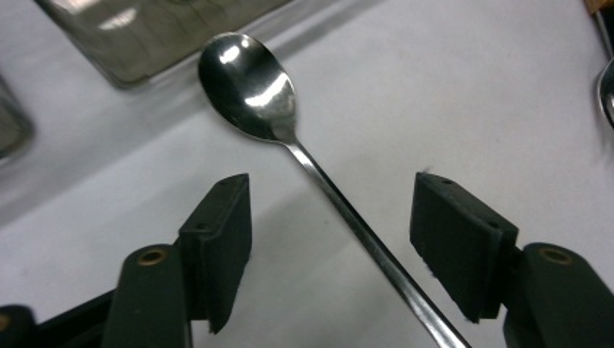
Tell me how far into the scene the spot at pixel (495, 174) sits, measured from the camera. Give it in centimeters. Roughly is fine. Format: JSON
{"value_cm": 14}
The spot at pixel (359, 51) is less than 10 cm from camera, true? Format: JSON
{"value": false}
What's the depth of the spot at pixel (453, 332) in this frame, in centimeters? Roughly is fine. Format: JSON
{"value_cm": 12}
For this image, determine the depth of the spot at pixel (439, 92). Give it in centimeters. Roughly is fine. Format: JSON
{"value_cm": 15}
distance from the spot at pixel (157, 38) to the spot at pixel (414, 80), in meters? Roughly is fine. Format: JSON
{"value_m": 0.12}
